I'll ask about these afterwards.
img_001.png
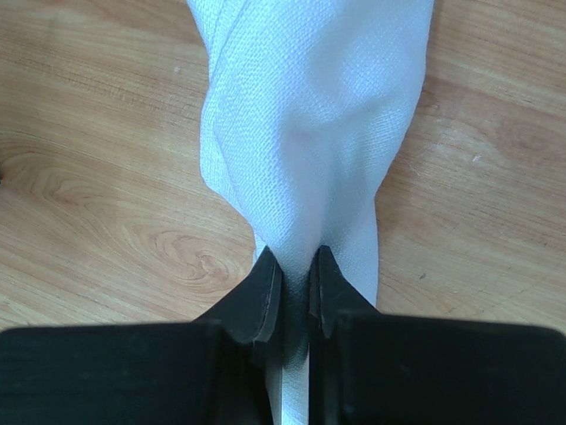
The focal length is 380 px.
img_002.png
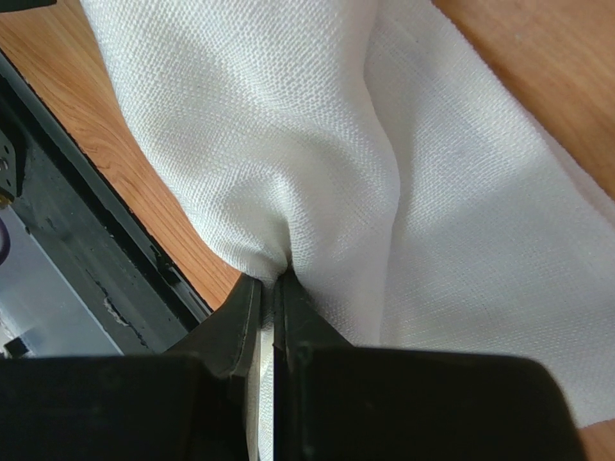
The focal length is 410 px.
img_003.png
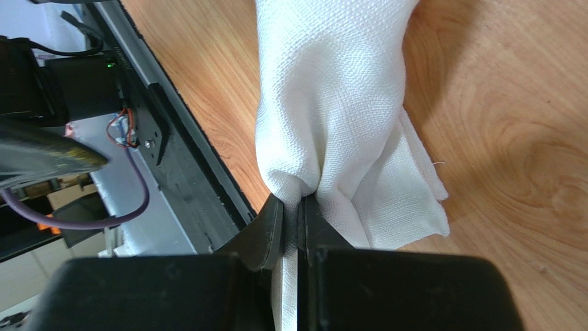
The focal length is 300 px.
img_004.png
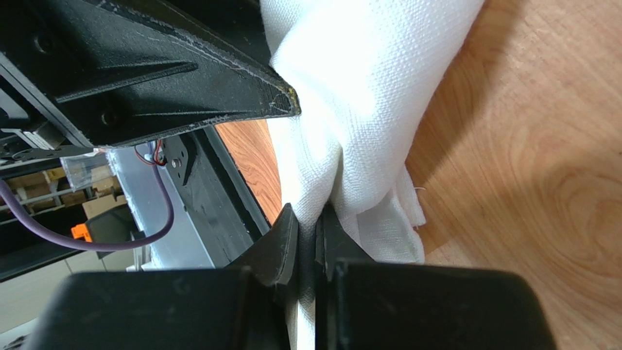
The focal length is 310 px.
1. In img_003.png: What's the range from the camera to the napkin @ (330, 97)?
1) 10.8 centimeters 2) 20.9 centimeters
1
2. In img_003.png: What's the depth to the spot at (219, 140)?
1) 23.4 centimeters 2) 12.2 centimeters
1
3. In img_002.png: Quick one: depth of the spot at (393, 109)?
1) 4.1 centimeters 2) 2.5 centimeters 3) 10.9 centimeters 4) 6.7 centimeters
3
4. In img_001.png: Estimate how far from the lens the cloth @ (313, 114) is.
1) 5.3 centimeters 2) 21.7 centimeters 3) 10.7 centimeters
3
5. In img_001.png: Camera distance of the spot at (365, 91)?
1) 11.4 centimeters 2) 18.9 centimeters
1
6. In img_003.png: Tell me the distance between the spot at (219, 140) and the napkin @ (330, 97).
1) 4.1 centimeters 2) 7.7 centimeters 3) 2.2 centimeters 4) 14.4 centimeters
4
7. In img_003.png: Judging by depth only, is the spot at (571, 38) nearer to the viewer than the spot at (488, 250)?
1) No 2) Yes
2
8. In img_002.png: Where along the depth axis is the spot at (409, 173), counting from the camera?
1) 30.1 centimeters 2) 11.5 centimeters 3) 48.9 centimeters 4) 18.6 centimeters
2
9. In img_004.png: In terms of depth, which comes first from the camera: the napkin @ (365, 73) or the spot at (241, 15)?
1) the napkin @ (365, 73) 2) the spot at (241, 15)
1
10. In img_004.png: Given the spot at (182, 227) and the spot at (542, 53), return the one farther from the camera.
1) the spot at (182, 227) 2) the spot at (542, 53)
1
